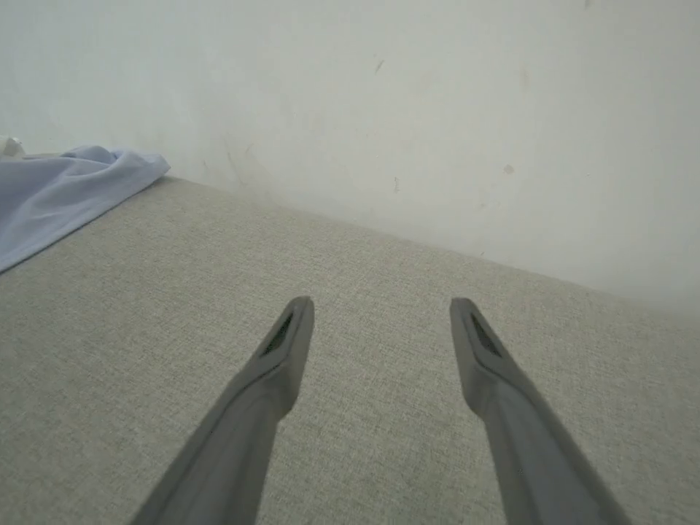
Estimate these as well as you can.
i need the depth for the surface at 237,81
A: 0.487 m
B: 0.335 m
A: 0.487 m

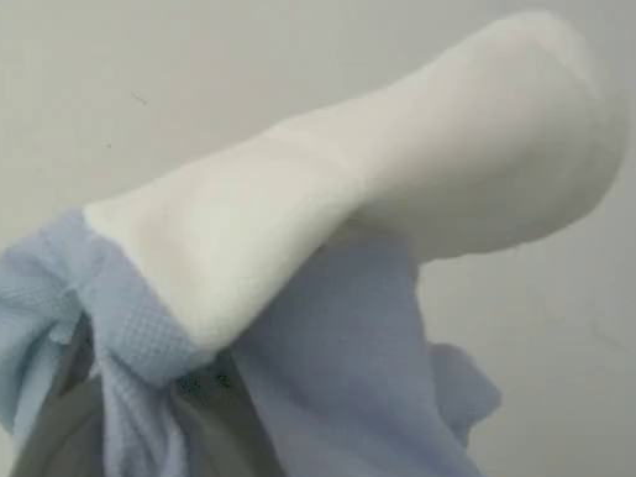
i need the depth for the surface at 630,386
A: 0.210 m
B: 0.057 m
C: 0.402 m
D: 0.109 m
C: 0.402 m

